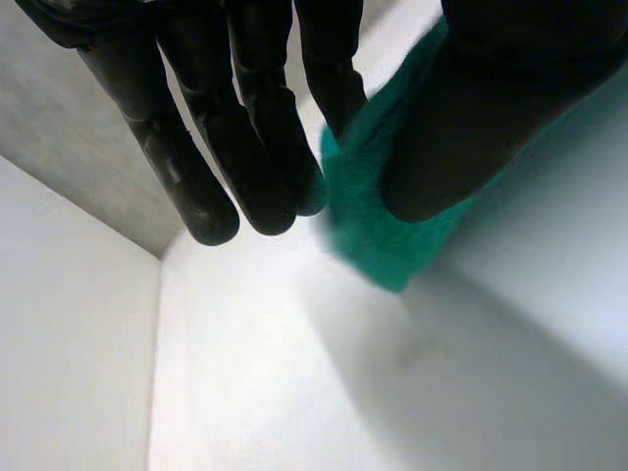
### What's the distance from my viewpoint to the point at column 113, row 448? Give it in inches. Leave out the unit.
14.0

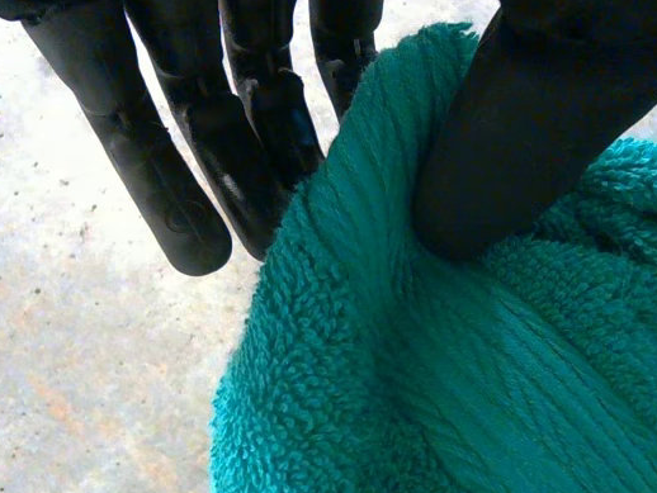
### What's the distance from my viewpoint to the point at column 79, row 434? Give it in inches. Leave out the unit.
25.2

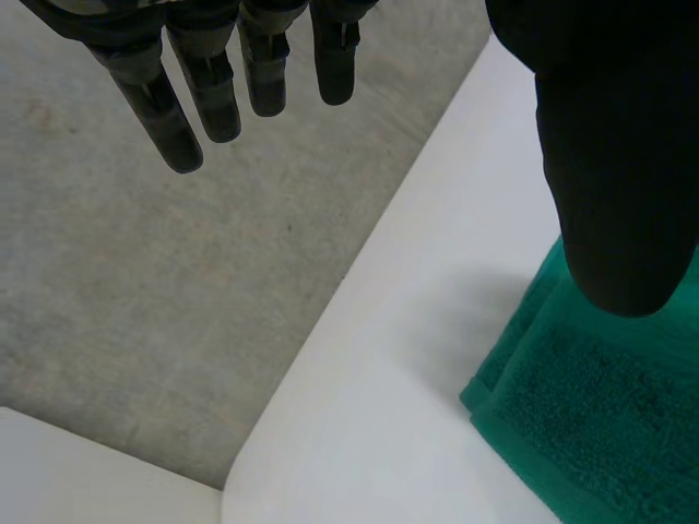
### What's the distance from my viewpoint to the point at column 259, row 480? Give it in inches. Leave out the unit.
19.0

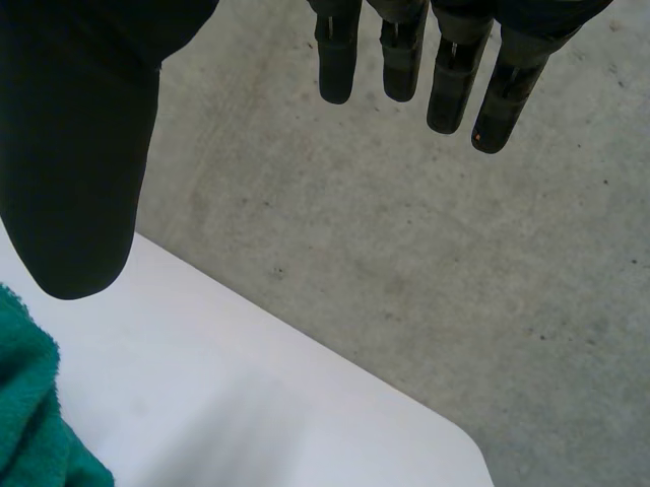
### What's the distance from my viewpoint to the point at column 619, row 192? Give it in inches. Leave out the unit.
23.9

